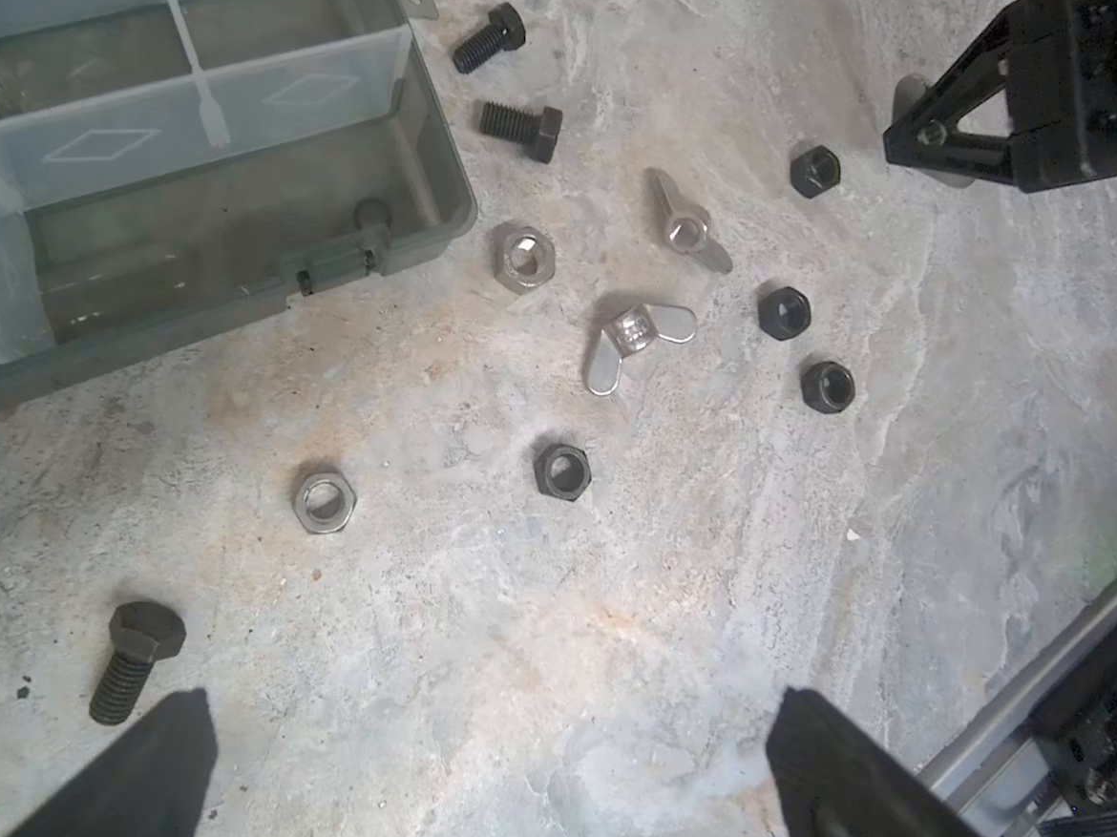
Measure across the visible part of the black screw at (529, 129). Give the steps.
Real span ~ 3.6 cm
Opposite edges: (481, 118), (558, 137)
Span in pixels = sqrt((558 - 481)**2 + (137 - 118)**2) = 79 px
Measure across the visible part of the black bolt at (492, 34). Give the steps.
Real span ~ 3.4 cm
Opposite edges: (452, 55), (521, 20)
Span in pixels = sqrt((521 - 452)**2 + (55 - 20)**2) = 77 px
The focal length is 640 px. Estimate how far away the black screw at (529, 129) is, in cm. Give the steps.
Depth = focal length * real span / span in pixels = 640 * 3.6 / 79 = 29.2 cm
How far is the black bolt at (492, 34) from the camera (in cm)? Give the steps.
Depth = focal length * real span / span in pixels = 640 * 3.4 / 77 = 28.3 cm
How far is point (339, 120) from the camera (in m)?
0.263
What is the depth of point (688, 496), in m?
0.290
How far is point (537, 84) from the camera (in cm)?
30.0
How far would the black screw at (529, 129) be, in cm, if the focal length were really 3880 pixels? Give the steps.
Depth = focal length * real span / span in pixels = 3880 * 3.6 / 79 = 176.8 cm
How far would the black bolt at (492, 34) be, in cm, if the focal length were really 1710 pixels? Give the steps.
Depth = focal length * real span / span in pixels = 1710 * 3.4 / 77 = 75.5 cm
